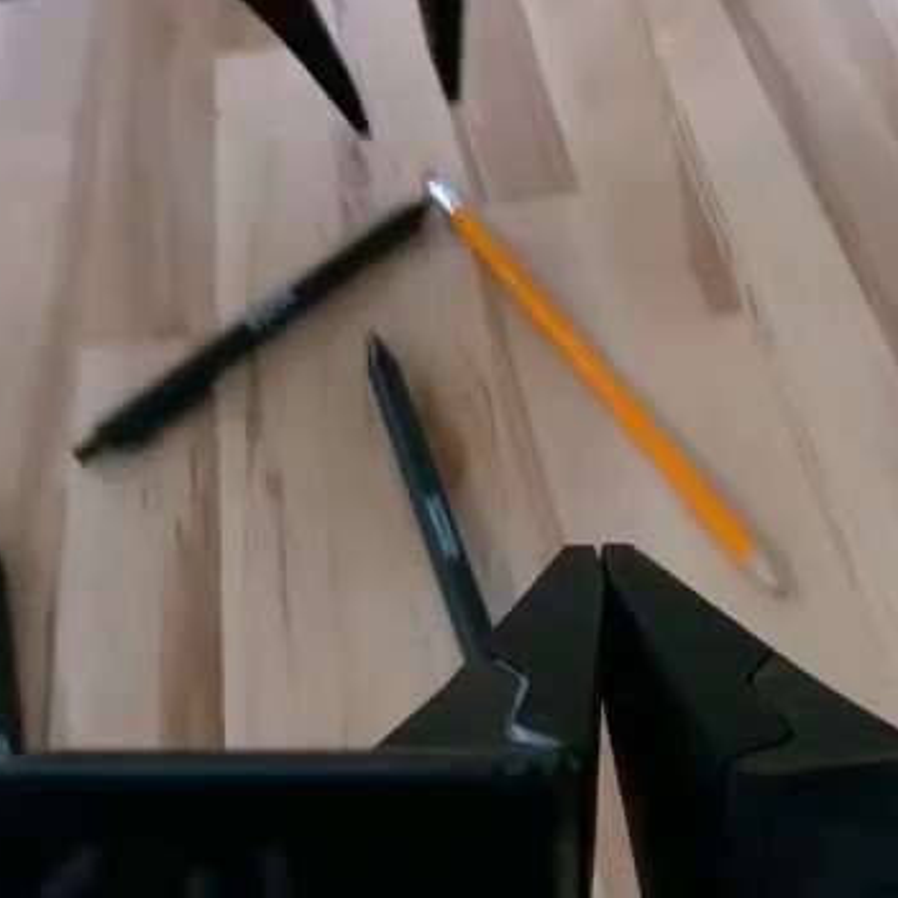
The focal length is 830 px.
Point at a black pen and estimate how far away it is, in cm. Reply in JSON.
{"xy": [177, 390], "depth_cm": 25.5}
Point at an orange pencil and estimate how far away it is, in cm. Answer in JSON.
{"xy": [699, 497], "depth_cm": 24.5}
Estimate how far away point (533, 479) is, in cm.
25.1
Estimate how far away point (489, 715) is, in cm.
6.3
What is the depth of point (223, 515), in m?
0.241
